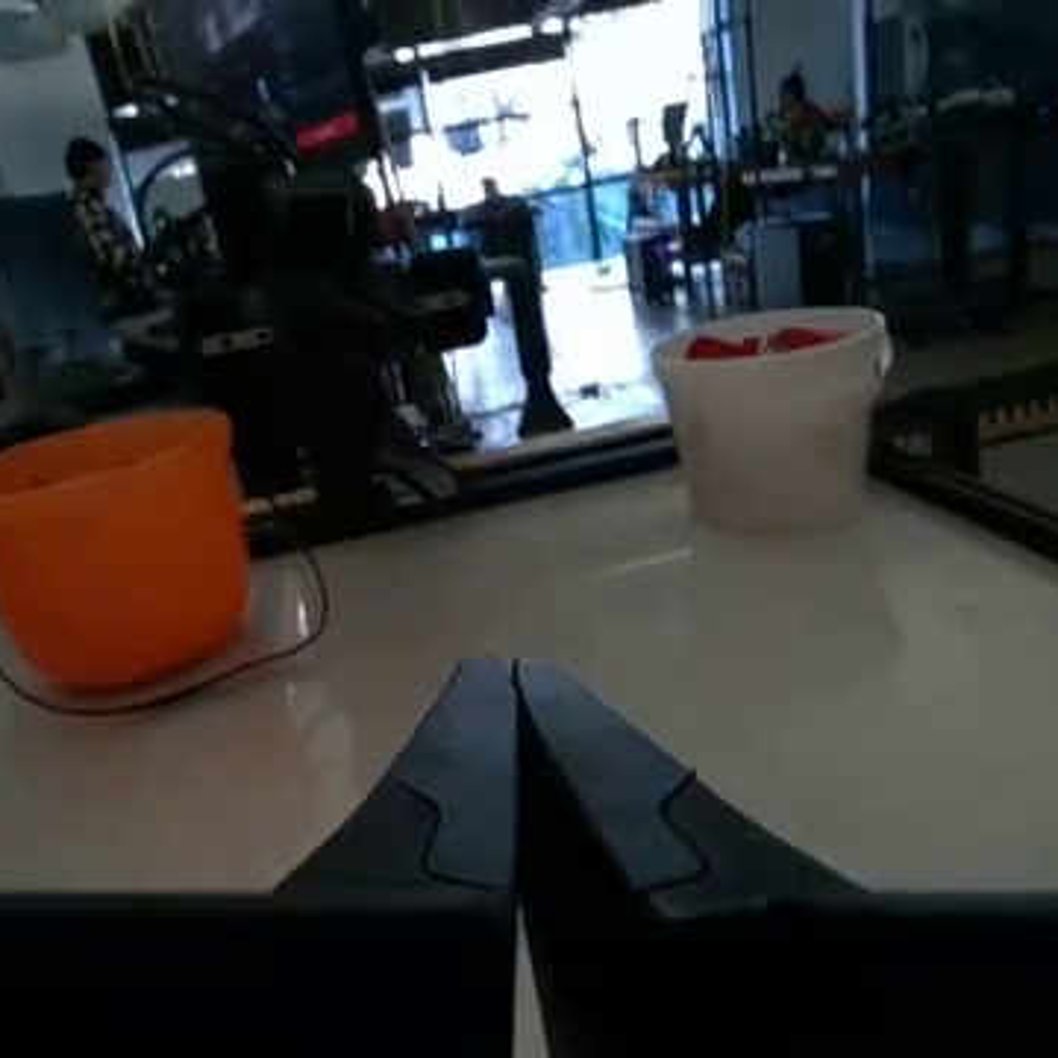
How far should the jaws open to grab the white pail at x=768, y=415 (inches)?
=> About 4.6 inches.
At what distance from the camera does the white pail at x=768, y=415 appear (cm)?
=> 56.8 centimeters.
